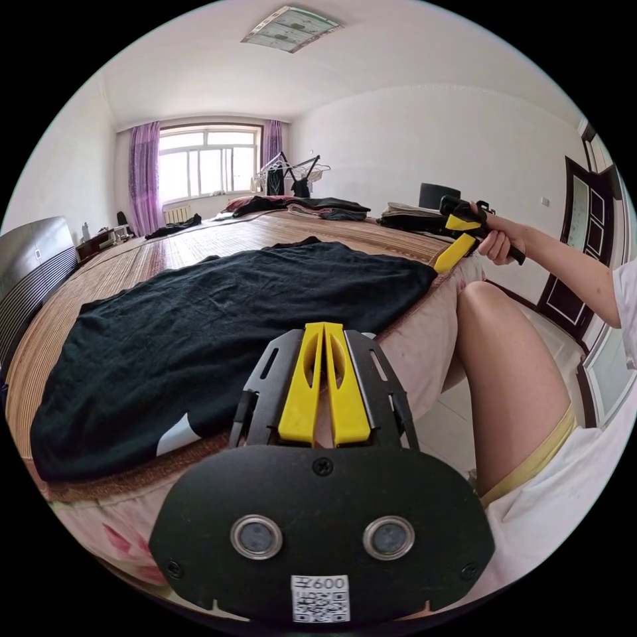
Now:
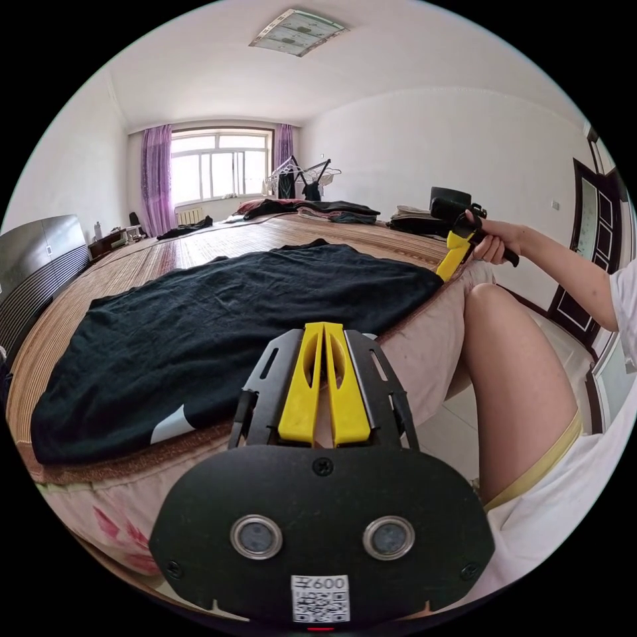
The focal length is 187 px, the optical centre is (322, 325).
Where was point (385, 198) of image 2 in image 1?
[375, 194]
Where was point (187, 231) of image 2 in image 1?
[176, 230]
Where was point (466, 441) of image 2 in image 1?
[459, 433]
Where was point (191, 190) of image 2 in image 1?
[179, 188]
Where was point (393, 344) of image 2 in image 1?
[391, 342]
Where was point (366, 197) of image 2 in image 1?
[355, 193]
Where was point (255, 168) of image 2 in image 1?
[244, 164]
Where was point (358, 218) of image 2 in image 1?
[349, 215]
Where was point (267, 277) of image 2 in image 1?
[261, 276]
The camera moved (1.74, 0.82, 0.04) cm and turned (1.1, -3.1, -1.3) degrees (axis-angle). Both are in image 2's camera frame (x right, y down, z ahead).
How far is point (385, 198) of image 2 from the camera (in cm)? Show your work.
Same point in image 1: (375, 194)
Lens distortion: too large to triangulate
Depth by eye ≈ 381.0 cm
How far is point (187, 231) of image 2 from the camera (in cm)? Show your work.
Same point in image 1: (176, 230)
Lens distortion: too large to triangulate
Depth by eye ≈ 171.7 cm
